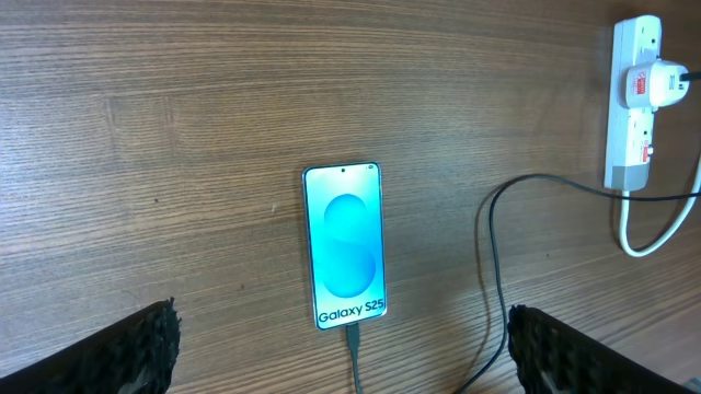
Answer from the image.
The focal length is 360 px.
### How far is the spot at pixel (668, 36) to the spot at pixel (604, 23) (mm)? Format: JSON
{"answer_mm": 135}

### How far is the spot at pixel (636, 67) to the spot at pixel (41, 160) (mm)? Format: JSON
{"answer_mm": 572}

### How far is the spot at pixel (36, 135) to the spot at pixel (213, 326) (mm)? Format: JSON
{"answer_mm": 181}

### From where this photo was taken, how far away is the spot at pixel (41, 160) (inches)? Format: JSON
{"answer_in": 9.0}

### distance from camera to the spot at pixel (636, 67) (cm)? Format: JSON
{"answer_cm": 40.3}

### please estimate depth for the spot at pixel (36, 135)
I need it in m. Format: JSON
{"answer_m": 0.226}

